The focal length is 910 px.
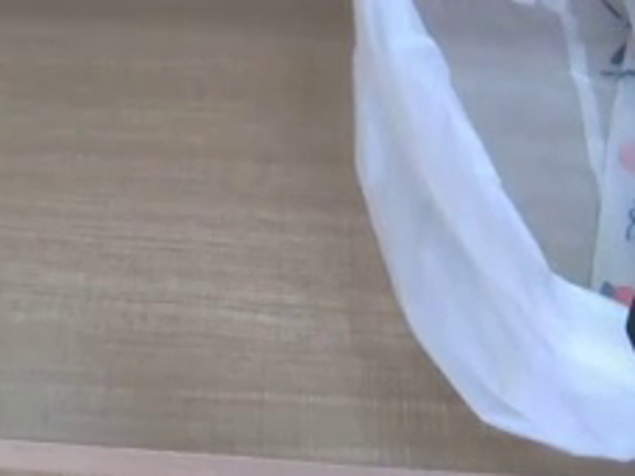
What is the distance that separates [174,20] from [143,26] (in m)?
0.017

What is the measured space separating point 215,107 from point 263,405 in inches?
6.95

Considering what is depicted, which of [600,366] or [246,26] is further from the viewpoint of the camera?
[246,26]

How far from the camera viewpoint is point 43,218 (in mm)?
426

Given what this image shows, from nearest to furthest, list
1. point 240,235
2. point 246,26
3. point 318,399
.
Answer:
point 318,399, point 240,235, point 246,26

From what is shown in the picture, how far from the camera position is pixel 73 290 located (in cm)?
40.2

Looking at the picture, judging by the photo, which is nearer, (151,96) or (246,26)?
(151,96)

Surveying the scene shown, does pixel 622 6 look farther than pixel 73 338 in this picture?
Yes

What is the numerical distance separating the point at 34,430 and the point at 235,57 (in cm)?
24.2

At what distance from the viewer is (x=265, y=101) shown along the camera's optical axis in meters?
0.493

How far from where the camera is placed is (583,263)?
44.3cm

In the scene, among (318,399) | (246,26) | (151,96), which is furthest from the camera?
(246,26)

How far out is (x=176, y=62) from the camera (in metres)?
0.504

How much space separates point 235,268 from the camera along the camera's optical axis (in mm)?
420

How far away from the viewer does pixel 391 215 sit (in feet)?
1.288

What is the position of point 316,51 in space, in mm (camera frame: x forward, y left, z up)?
(522, 4, 99)

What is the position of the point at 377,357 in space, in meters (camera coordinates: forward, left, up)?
(0.399, -0.023, -0.052)

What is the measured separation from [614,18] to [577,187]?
12.0 centimetres

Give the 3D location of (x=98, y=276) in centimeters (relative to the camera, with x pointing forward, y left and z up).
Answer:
(40.8, 9.9, -1.8)

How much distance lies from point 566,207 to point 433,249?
0.129 m

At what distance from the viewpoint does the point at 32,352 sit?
379 mm

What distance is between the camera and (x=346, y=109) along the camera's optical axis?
49.5 centimetres

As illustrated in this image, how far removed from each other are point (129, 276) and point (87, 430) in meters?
0.079
